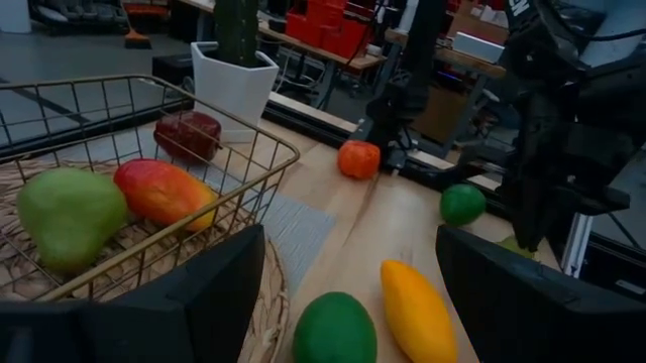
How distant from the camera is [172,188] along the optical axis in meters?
0.32

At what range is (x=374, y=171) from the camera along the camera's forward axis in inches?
23.55

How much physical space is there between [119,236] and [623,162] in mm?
510

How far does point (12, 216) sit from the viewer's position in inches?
12.37

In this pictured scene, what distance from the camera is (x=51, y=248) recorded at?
256mm

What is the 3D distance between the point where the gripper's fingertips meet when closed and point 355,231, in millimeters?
367

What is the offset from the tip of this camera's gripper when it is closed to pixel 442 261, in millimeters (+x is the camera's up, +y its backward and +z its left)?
(-5, 6, -27)

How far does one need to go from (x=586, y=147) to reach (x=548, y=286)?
0.35 meters

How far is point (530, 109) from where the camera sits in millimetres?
400

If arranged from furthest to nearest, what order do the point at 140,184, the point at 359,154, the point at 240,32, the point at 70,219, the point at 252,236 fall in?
1. the point at 359,154
2. the point at 240,32
3. the point at 140,184
4. the point at 70,219
5. the point at 252,236

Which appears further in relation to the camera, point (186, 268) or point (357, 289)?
point (357, 289)

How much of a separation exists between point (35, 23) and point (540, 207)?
4.48m

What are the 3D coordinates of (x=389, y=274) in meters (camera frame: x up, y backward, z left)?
(-0.097, -0.351, -0.069)

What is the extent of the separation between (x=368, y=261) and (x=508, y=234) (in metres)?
0.32

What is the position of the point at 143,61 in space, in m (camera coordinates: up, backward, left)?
(1.245, -3.258, 1.826)

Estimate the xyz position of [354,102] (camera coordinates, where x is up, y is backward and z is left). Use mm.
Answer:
(915, -3633, -328)

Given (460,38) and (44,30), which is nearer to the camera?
(460,38)

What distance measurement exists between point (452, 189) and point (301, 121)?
1.120ft

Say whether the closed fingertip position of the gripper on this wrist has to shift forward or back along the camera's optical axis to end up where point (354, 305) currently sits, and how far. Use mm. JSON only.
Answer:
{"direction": "forward", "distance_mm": 175}

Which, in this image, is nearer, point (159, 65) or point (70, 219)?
point (70, 219)

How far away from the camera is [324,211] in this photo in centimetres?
49.1

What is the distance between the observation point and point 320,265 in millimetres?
391

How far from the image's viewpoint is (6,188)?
34.0 cm

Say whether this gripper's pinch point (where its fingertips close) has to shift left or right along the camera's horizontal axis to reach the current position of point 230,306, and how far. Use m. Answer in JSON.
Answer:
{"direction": "left", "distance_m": 0.033}

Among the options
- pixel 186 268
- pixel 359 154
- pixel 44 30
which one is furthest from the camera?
pixel 44 30

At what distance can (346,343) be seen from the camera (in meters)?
0.25

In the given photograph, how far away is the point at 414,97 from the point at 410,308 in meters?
0.39
